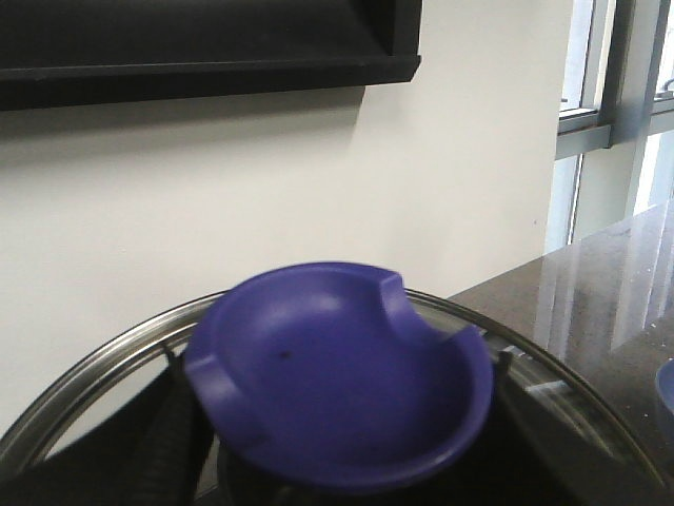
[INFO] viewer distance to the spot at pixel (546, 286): 747 millimeters
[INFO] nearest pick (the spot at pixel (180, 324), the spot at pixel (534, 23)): The spot at pixel (180, 324)
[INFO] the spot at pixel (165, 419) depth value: 96 millimeters
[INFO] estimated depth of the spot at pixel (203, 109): 429 millimeters
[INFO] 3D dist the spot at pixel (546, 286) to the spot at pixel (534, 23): 356 millimeters
